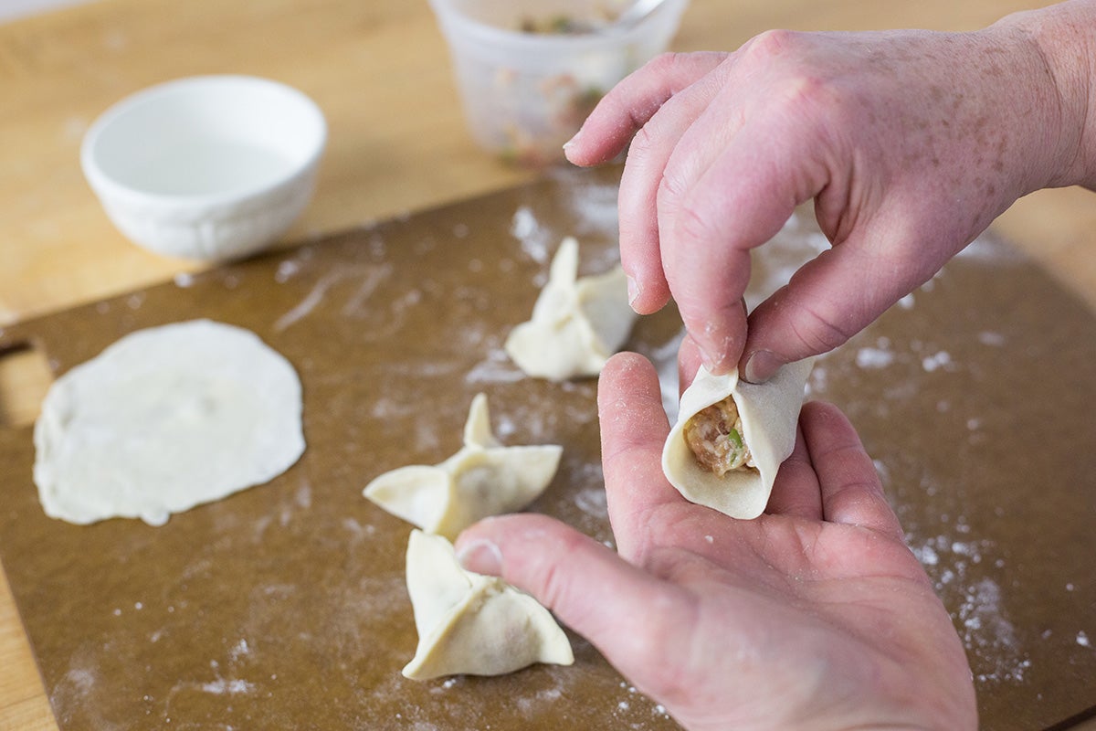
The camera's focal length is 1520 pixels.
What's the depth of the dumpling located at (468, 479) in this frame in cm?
47.7 cm.
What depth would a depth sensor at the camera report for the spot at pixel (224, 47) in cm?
69.0 cm.
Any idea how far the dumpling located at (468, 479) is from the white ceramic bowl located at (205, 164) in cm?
19.0 cm.
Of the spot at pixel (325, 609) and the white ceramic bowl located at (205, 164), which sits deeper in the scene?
The white ceramic bowl located at (205, 164).
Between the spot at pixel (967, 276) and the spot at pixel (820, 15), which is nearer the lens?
The spot at pixel (967, 276).
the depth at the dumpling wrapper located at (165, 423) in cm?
50.9 cm.
